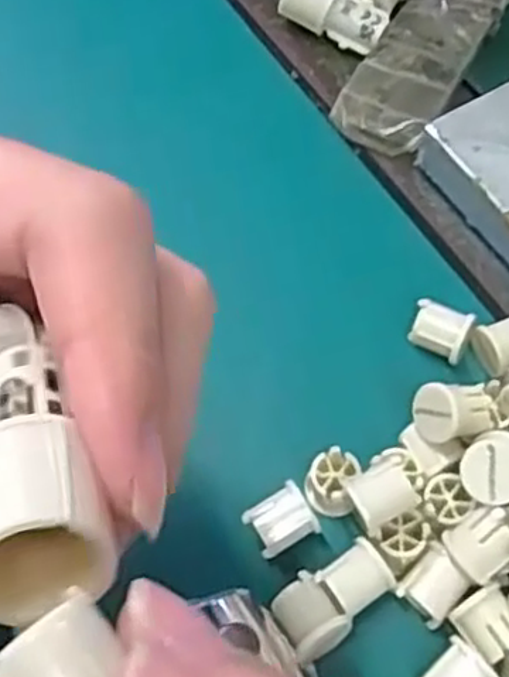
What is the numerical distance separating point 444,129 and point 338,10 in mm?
70

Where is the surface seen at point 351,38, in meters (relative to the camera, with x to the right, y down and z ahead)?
(0.036, -0.111, 0.323)

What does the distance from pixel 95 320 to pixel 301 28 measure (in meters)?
0.241

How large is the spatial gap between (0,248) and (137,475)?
0.147 feet

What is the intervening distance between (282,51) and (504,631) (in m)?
0.216

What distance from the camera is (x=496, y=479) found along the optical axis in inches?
9.09

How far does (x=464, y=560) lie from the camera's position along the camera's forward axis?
0.763 ft

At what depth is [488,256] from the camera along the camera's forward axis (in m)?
0.291

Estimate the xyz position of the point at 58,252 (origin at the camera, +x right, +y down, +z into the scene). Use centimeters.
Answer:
(-2.8, -1.3, 12.8)

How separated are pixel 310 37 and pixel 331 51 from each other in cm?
1.0

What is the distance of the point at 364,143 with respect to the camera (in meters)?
0.308

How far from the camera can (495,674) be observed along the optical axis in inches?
9.03

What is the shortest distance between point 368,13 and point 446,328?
0.129 m

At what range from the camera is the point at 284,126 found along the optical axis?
1.131ft

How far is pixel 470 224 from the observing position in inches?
11.47

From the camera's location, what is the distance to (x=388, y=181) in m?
0.309

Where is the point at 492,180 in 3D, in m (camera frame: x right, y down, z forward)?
(0.075, -0.050, 0.278)

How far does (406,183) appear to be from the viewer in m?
0.305
